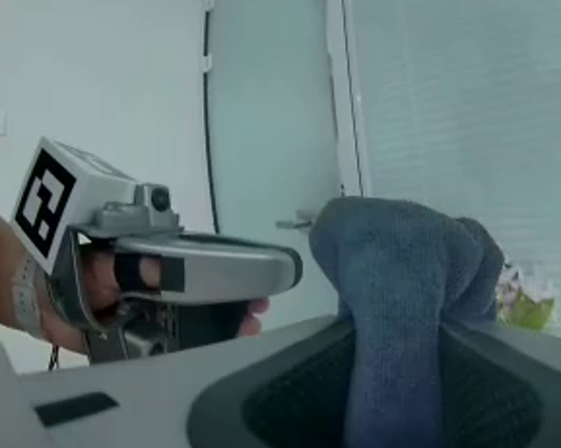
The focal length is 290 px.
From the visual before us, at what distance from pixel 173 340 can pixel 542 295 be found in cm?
44.4

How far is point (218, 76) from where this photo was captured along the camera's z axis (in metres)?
1.256

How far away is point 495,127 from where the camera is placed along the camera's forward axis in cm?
39.5

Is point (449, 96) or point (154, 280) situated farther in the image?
point (449, 96)

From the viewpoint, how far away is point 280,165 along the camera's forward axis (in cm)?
93.8

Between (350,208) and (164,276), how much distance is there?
0.390ft

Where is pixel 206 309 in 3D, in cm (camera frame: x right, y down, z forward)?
(-5.3, 6.0, 21.9)

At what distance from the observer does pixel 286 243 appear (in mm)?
987

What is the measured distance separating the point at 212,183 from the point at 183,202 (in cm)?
15.7

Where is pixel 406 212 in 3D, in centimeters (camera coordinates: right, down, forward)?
(4.3, -0.3, 9.6)

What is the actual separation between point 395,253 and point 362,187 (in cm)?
60.9

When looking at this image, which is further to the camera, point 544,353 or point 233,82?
point 233,82

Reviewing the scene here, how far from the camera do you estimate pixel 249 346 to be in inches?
3.47

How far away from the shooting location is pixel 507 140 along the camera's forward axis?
384 millimetres

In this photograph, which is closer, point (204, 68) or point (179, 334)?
point (179, 334)

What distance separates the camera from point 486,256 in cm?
9.5

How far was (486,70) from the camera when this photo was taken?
38.1cm

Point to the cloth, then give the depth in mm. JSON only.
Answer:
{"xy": [400, 264], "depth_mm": 93}
